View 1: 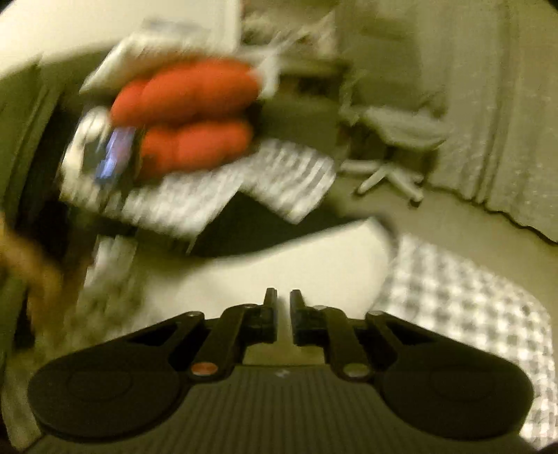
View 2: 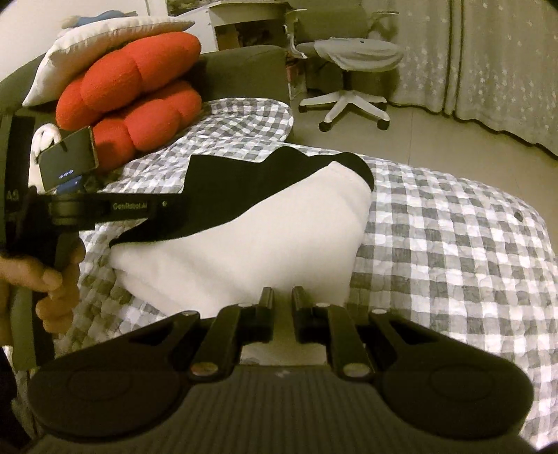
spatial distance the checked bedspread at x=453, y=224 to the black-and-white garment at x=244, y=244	0.21 m
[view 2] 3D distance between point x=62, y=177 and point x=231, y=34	1.38 m
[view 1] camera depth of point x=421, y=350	0.06 m
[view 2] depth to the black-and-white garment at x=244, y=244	0.19 m
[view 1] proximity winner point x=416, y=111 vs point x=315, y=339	Point x=315, y=339
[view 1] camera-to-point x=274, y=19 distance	1.29 m
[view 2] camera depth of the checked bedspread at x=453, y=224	0.23 m
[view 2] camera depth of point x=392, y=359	0.06 m
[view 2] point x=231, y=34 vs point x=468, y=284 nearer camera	Point x=468, y=284
